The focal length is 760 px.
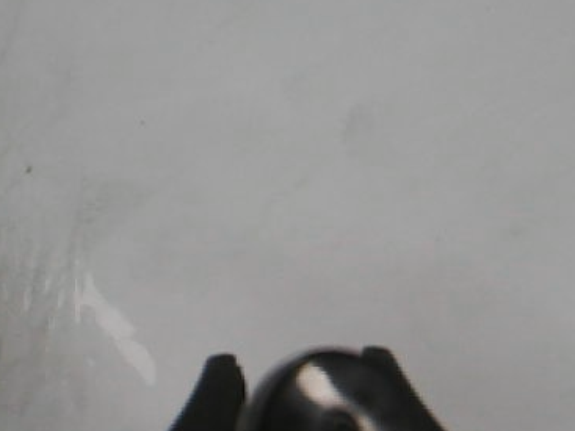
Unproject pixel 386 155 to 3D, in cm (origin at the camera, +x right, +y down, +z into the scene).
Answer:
(2.9, -1.8, 22.4)

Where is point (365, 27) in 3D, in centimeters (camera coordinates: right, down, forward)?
(2.5, -6.0, 24.5)

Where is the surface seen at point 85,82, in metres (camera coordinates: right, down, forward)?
(-0.071, -0.047, 0.271)

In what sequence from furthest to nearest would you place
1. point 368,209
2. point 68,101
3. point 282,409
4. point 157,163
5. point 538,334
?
point 68,101 > point 157,163 > point 368,209 > point 538,334 > point 282,409

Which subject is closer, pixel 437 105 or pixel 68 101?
pixel 437 105

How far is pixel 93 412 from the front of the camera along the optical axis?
21.9 centimetres

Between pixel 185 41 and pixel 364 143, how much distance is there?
7.9 centimetres

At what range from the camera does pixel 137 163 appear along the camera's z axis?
0.25 m

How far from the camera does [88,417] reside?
0.22 m

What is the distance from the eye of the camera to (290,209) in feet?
0.74

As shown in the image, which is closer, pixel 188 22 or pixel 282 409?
pixel 282 409

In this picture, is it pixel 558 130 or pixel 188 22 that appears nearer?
pixel 558 130

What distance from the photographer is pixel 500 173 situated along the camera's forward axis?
21.2 cm

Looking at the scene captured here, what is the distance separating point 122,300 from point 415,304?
88 millimetres

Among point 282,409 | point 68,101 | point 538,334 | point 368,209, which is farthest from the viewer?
point 68,101

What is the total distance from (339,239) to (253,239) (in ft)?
0.09

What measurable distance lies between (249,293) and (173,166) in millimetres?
53

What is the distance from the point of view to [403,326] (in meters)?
0.20

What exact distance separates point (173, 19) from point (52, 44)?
4.8cm

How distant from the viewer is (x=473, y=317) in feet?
0.65

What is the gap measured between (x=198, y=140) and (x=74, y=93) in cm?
5.5

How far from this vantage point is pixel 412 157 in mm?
222

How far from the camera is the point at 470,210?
8.27 inches
